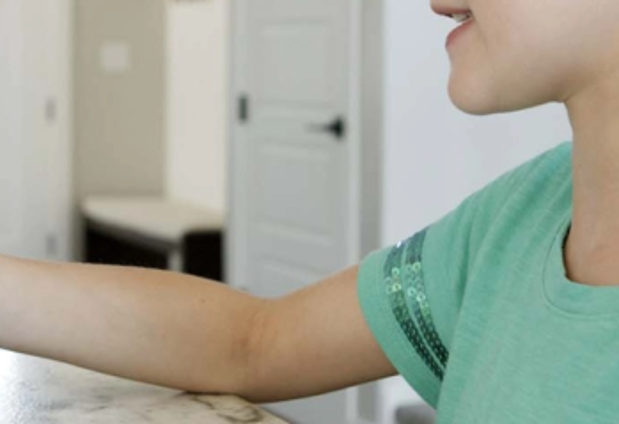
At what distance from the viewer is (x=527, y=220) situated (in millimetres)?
1060

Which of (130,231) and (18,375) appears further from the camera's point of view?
(130,231)

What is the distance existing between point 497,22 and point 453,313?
293 millimetres

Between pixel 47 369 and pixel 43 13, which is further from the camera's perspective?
pixel 43 13

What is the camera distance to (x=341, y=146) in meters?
4.10

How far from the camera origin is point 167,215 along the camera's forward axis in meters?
6.00

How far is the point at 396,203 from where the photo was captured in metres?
3.87

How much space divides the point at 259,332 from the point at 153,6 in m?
5.72

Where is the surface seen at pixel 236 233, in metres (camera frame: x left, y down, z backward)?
(0.24, 0.07, -4.92)

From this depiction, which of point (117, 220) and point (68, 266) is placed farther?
point (117, 220)

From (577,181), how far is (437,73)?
9.60ft

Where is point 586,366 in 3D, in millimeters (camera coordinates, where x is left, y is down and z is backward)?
(-161, 90, -875)

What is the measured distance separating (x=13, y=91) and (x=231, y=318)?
18.2 ft

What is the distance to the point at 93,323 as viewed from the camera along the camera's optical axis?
46.7 inches

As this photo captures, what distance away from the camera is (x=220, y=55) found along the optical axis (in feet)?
19.8

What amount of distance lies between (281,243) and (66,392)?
11.3ft

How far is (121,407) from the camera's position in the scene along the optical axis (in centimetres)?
110

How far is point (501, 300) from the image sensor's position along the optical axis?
1.02 metres

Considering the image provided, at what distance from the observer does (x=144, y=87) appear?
6.85 metres

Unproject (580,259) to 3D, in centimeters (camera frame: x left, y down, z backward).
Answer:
(-18, 3, -98)

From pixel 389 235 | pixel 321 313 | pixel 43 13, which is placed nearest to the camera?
pixel 321 313

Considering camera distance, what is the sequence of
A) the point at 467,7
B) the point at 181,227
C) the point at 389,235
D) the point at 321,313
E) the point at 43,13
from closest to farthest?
1. the point at 467,7
2. the point at 321,313
3. the point at 389,235
4. the point at 181,227
5. the point at 43,13

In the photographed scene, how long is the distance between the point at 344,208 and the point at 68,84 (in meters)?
2.93
